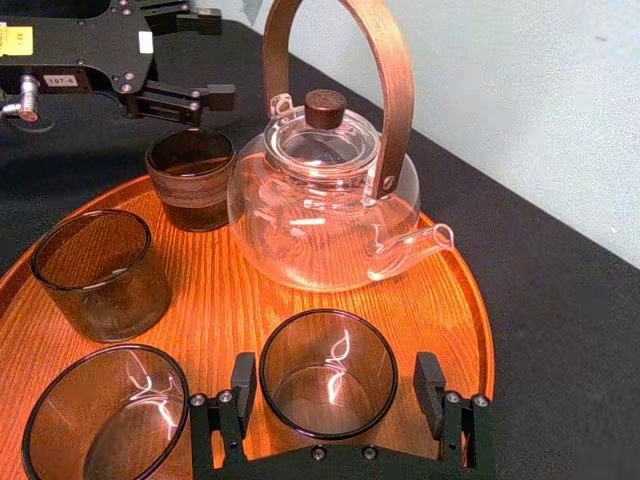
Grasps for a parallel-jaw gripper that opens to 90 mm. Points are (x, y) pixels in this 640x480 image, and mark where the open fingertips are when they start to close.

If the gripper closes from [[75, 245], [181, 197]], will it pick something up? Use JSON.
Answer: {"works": false, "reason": "slips"}

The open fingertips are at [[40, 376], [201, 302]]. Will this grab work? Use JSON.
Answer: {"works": false, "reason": "misses"}

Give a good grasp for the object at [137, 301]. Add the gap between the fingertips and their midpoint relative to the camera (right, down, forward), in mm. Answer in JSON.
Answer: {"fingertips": [[35, 310], [174, 248]], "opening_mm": 88, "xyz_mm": [-138, 20, 255]}

